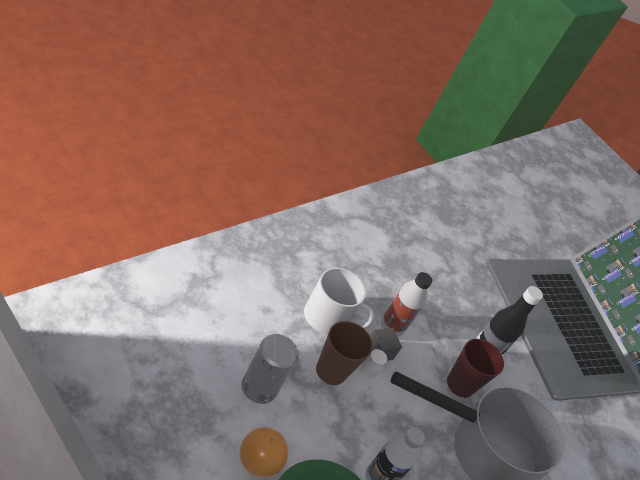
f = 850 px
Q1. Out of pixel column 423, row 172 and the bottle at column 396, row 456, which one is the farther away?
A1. Pixel column 423, row 172

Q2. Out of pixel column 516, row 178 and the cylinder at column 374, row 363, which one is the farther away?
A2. Pixel column 516, row 178

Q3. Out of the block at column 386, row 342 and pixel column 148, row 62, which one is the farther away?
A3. Pixel column 148, row 62

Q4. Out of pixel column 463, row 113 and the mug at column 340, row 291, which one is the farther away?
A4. Pixel column 463, row 113

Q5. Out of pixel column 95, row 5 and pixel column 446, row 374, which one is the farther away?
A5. Pixel column 95, row 5

